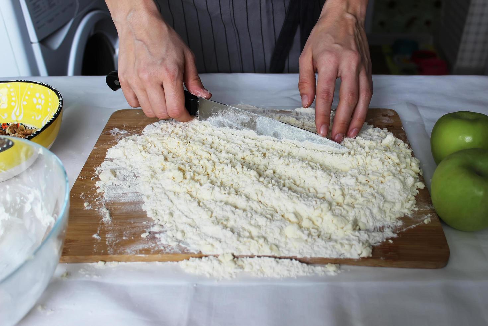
> The wooden cutting board @ (148,249) and the crumbly dough @ (265,189): distance? Roughly is fine. Reply in plain English.
14 cm
> Estimate the actual length of the knife handle @ (188,94). Roughly is fine. Reply in plain English.
12 cm end to end.
> Check whether the width of the knife handle @ (188,94) is under 4 cm. Write 1 for yes and 0 for no.
1
> How long is it, the wooden cutting board? Roughly is fine. Reply in plain English.
Somewhere around 38 cm.
> Estimate the distance between the camera and the wooden cutting board. Roughly is fine. Reply in plain English.
The depth is 51 cm.
> wondering how long the crumbly dough @ (265,189) is
Roughly is fine. Reply in plain English.
It comes to about 34 cm.
> Okay, the knife handle @ (188,94) versus the crumbly dough @ (265,189): which one's closer to the camera? Reply in plain English.
Closer: the crumbly dough
